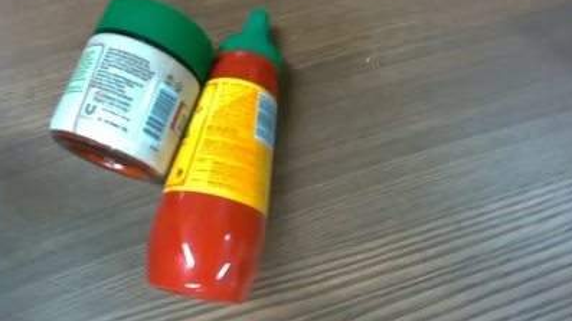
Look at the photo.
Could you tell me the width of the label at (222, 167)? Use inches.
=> approx. 1.8 in
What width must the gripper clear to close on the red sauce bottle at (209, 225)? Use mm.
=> approx. 50 mm
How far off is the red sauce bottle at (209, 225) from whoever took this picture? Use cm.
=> approx. 23.2 cm
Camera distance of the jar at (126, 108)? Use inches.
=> approx. 9.0 in
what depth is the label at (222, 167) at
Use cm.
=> approx. 24.0 cm
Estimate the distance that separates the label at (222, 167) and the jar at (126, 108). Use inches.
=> approx. 2.2 in
